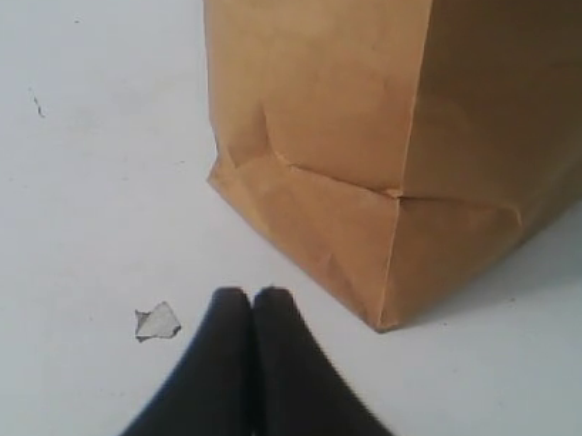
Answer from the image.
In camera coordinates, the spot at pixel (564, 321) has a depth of 13 inches.
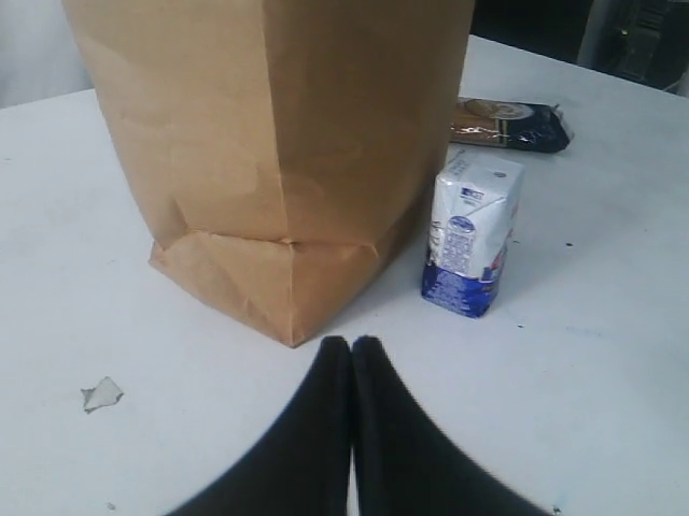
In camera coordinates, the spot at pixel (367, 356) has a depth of 4 inches.
